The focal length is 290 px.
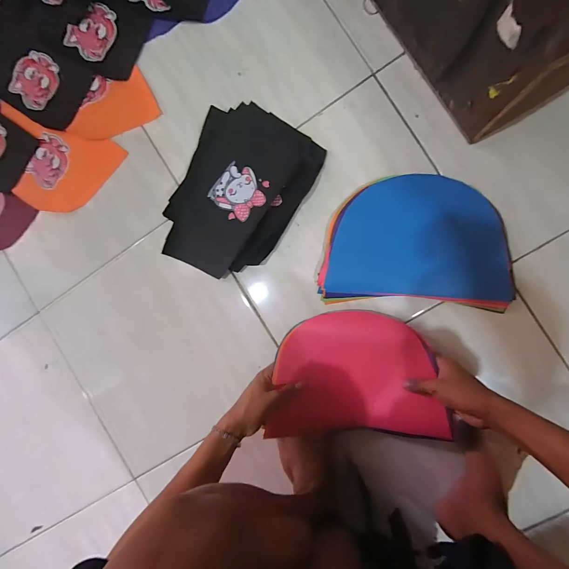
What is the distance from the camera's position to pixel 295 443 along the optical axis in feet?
1.598

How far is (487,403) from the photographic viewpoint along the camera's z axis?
369 mm

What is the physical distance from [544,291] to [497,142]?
0.824ft

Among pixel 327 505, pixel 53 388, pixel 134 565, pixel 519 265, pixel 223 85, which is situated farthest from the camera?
pixel 53 388

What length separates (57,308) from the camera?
586 mm

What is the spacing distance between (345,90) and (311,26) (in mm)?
126

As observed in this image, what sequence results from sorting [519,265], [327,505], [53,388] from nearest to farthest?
[327,505] → [519,265] → [53,388]

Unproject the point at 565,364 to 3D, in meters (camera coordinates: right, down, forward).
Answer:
(0.446, 0.127, 0.462)

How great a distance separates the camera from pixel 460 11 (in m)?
0.376

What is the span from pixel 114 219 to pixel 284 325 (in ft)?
1.278

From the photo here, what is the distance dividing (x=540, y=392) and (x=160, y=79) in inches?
33.31

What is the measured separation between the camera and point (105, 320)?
0.583 meters

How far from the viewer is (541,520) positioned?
47.6 cm

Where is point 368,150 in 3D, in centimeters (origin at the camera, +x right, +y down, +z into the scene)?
(14.4, -23.1, 50.0)

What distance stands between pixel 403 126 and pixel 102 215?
1.893 feet

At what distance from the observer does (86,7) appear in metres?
0.545

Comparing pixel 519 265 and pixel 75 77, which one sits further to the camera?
pixel 75 77

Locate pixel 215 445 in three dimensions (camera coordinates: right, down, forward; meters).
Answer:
(-0.093, 0.216, 0.390)

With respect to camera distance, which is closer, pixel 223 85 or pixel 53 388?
pixel 223 85

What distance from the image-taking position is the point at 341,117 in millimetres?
502

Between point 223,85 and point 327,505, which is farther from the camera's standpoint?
point 223,85

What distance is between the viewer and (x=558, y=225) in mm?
461

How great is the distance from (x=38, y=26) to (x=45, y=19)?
21 millimetres
